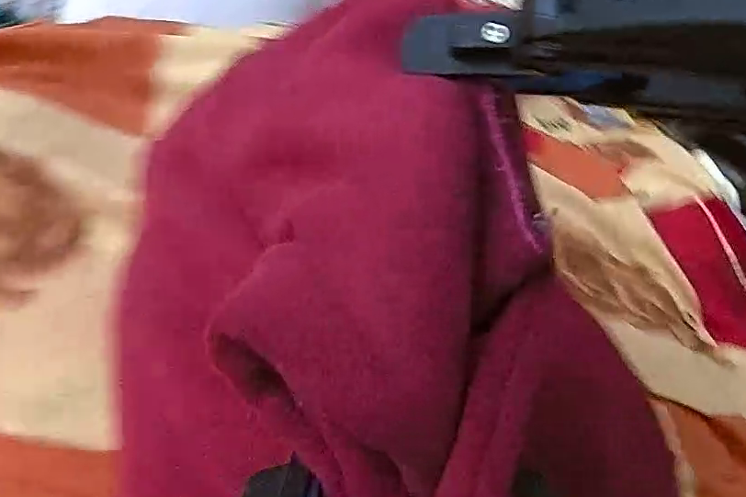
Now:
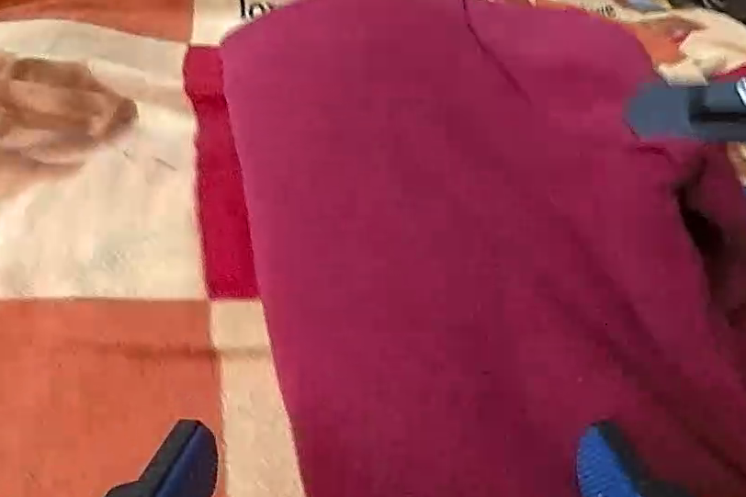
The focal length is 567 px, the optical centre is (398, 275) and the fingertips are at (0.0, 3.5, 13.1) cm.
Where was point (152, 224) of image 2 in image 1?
[100, 369]
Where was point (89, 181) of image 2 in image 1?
[41, 312]
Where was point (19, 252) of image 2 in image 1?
out of view
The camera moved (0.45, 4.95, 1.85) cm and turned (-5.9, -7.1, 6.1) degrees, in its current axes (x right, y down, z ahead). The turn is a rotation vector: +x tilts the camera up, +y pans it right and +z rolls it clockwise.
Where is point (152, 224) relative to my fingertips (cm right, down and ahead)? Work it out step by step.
Match in image 1: (100, 369)
Lens distortion: too large to triangulate
Estimated depth ≈ 20.9 cm
Right of the camera ≈ -9.8 cm
Down from the camera ≈ -2.0 cm
Offset = (right, down, depth) − fingertips = (-9.8, -2.0, 20.9) − (0.0, 3.5, 13.1) = (-9.8, -5.5, 7.8) cm
Between the fingers? no
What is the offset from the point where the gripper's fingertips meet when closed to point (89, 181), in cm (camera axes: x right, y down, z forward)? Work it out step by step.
Match in image 1: (41, 312)
Lens distortion: too large to triangulate
Estimated depth ≈ 21.4 cm
Right of the camera ≈ -13.2 cm
Down from the camera ≈ -4.0 cm
Offset = (right, down, depth) − fingertips = (-13.2, -4.0, 21.4) − (0.0, 3.5, 13.1) = (-13.2, -7.5, 8.3) cm
Between the fingers? no
